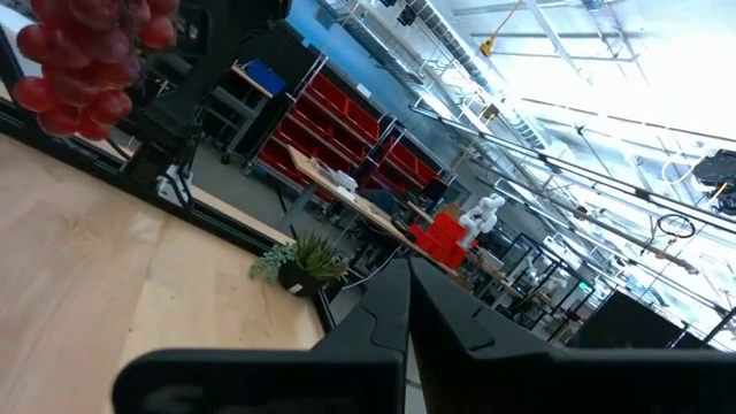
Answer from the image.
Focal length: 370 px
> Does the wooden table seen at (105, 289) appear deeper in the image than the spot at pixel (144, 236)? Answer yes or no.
No
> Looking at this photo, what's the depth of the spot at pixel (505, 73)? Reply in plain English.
It's about 4.34 m away.
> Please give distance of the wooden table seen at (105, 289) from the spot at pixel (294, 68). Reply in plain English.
It comes to 4.25 m.
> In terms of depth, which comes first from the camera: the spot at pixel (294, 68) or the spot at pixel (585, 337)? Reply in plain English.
Pretty sure it's the spot at pixel (585, 337).
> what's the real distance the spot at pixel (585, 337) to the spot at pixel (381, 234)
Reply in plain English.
That's roughly 2.19 m.
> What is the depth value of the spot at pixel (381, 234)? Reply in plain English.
I'd estimate 3.44 m.
